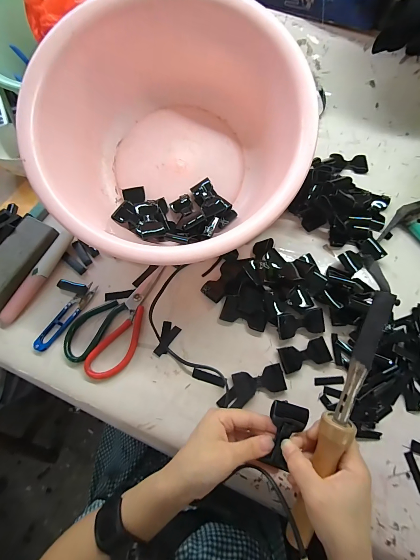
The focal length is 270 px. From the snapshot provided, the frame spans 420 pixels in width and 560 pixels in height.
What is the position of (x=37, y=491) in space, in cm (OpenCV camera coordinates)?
(-56.9, 69.8, 90.2)

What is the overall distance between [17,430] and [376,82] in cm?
132.9

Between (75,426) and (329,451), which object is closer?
(329,451)

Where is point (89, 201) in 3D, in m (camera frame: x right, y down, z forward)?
(-0.171, -0.111, 0.391)

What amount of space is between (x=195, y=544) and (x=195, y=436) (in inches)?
6.91

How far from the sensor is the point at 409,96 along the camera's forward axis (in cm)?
52.0

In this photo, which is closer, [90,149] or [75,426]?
[90,149]

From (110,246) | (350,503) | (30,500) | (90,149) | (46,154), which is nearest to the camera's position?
(350,503)

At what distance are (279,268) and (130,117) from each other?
0.341 meters

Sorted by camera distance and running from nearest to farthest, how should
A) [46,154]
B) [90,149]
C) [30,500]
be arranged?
[46,154]
[90,149]
[30,500]

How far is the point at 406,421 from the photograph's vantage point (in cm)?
33.5

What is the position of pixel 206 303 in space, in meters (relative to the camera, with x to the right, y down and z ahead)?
(-0.005, 0.035, 0.411)

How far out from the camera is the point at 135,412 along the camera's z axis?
0.359m

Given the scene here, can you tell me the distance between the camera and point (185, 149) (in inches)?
17.77

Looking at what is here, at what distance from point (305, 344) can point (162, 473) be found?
228 millimetres

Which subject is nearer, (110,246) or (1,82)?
(110,246)

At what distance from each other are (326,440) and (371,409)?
13.6 cm

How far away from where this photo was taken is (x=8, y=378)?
587 millimetres

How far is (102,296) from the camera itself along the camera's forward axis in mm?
423

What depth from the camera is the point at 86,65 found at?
37.1 centimetres

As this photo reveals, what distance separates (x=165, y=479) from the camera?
0.259 meters

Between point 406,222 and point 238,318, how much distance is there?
30.2 centimetres

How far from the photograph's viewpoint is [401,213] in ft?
1.397
